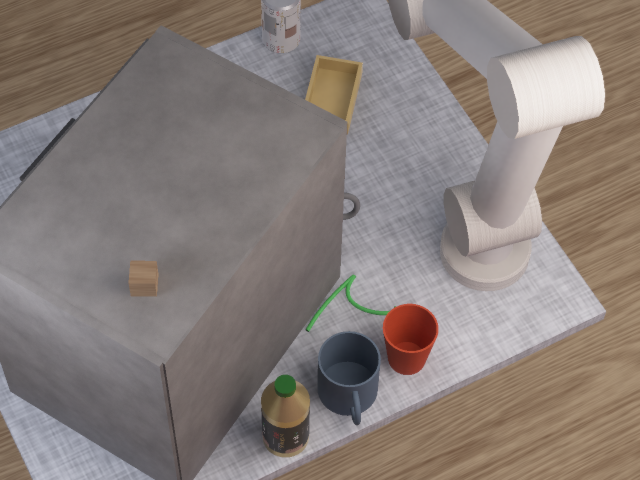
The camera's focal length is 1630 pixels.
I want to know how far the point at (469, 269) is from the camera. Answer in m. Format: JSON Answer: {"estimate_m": 2.54}
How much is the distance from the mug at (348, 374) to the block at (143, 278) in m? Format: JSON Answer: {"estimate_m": 0.52}
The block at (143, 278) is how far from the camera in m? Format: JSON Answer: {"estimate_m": 2.05}
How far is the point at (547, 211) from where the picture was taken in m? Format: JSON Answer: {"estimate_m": 3.73}
